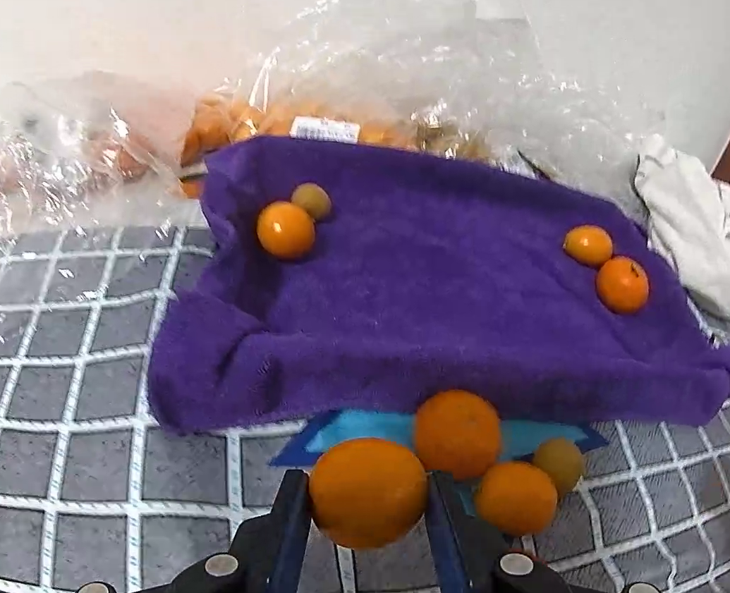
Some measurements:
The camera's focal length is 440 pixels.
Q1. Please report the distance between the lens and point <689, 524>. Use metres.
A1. About 0.172 m.

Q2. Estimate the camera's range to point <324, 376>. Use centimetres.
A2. About 17.7 cm.

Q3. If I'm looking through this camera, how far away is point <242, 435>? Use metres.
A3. About 0.177 m.

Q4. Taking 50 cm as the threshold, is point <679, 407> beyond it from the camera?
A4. No.

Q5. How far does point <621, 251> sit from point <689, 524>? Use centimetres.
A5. About 23.6 cm.

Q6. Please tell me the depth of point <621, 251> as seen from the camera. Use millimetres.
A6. About 333 mm.

